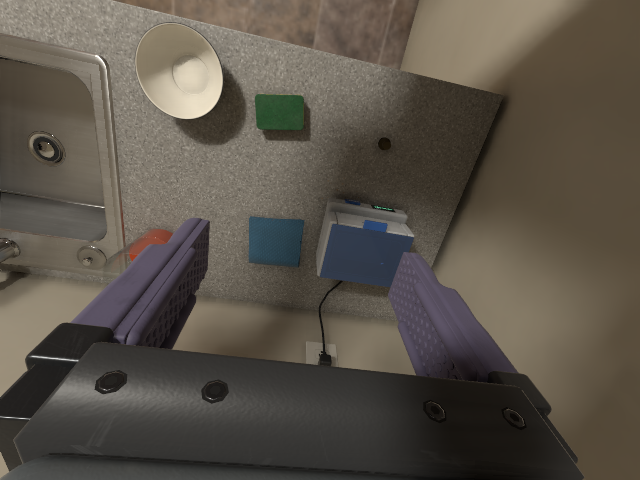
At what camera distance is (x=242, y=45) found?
0.571 m

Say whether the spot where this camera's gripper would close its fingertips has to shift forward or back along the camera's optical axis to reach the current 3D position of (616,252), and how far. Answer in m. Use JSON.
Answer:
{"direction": "forward", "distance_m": 0.230}

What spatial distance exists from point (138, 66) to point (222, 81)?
5.67 inches

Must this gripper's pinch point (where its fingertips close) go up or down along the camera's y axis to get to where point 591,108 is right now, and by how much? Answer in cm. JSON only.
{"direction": "up", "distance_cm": 20.5}

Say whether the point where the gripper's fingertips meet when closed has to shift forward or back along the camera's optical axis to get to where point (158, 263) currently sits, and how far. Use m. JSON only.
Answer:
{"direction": "back", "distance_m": 0.051}

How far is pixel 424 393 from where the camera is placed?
0.064 metres

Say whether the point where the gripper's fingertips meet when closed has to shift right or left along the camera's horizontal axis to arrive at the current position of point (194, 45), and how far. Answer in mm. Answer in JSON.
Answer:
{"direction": "left", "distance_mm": 220}

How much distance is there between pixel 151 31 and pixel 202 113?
14.0 cm

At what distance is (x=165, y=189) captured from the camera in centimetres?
68.7

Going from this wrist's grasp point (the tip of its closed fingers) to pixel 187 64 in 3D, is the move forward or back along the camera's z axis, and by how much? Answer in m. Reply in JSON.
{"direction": "forward", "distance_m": 0.421}

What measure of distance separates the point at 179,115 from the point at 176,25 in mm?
141

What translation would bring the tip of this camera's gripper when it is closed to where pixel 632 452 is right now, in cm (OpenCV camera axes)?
(35.4, 22.5, 18.2)

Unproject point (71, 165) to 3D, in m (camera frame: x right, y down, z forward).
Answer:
(-0.672, -0.201, 0.817)

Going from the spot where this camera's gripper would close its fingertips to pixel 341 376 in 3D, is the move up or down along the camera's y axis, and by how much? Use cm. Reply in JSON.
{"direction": "down", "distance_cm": 1.9}

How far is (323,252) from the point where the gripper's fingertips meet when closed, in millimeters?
508

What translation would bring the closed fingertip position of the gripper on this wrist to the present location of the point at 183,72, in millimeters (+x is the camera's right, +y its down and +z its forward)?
(-255, -331, 427)

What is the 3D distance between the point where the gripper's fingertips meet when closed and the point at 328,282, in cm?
67.6

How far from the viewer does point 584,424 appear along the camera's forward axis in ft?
1.273

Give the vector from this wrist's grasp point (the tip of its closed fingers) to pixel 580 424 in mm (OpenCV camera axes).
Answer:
(345, 229, 240)

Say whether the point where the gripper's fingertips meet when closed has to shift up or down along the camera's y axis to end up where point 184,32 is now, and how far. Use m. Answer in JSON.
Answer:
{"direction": "up", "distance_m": 0.369}
